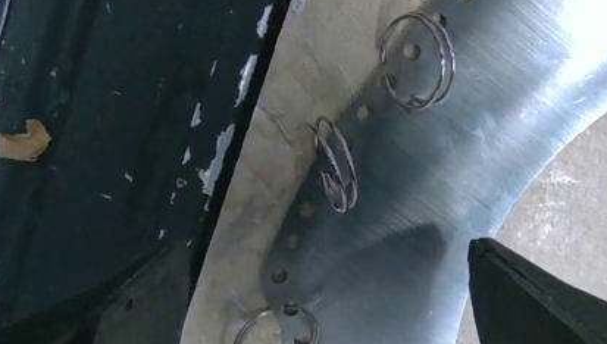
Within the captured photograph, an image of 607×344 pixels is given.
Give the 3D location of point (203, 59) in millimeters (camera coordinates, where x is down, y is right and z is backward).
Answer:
(-27, -24, -155)

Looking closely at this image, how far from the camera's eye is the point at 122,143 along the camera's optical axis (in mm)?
160

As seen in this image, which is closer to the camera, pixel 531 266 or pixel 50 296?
pixel 531 266

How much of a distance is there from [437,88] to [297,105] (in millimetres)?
35

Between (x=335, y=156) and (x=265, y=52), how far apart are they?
32mm

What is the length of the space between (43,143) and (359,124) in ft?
0.254

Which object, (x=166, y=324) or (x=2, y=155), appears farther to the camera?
(x=2, y=155)

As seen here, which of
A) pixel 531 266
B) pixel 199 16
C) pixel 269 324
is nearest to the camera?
pixel 531 266

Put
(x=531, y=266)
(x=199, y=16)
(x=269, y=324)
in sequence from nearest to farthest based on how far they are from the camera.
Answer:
(x=531, y=266), (x=199, y=16), (x=269, y=324)

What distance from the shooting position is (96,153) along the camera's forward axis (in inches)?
6.30

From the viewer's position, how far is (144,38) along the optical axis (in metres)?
0.153

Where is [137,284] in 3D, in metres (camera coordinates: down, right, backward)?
(0.019, -0.028, -0.111)

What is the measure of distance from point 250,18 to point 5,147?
67mm

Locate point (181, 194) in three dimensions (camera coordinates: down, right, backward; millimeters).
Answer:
(5, -31, -164)

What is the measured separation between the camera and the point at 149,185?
0.163 meters

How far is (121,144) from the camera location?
0.524 feet

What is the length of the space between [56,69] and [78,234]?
0.136ft

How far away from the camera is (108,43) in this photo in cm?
15.3

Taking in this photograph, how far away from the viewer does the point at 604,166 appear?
0.533ft

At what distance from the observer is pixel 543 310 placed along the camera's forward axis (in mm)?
92

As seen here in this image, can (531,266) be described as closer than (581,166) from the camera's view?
Yes

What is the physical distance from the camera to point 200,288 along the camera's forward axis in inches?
6.74
